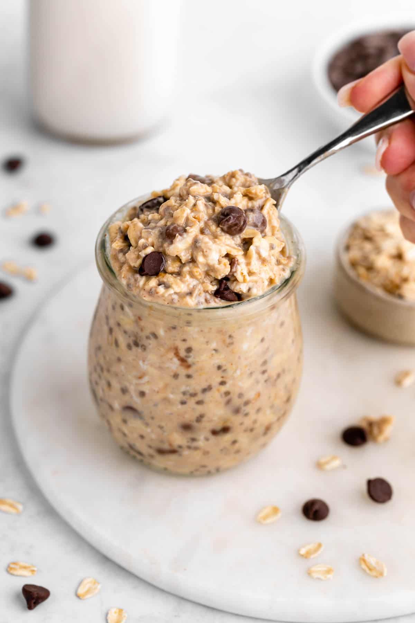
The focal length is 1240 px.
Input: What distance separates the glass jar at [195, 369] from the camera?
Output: 47 cm
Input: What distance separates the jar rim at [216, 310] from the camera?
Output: 45 cm
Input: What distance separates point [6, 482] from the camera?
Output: 52 cm
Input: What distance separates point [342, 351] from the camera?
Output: 58 cm
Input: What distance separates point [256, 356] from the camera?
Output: 48 cm
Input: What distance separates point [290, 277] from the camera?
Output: 47 cm
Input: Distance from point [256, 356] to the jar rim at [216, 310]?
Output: 3 cm
